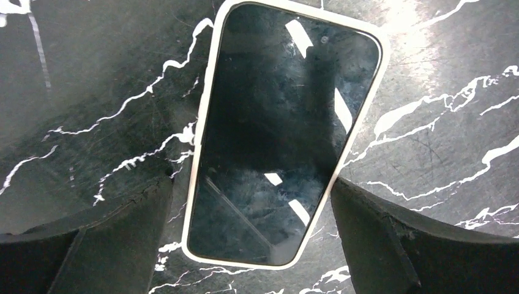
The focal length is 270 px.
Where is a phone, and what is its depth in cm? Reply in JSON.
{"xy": [298, 64], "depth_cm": 11.3}
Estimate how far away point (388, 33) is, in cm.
11.8
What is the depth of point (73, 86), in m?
0.123
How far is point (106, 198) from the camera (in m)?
0.155
